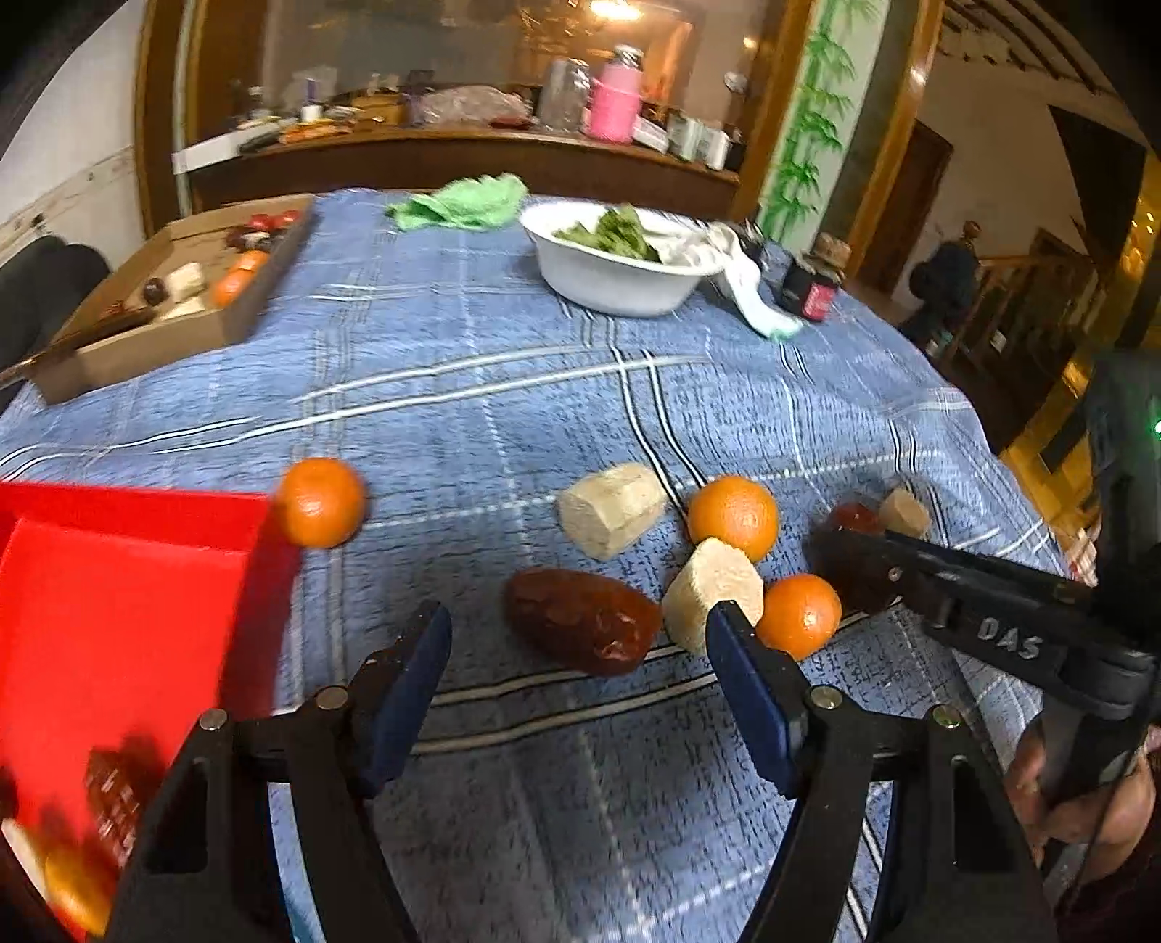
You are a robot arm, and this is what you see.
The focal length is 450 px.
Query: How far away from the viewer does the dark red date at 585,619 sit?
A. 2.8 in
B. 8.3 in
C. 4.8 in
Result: C
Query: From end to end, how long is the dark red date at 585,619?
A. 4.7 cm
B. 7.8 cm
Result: A
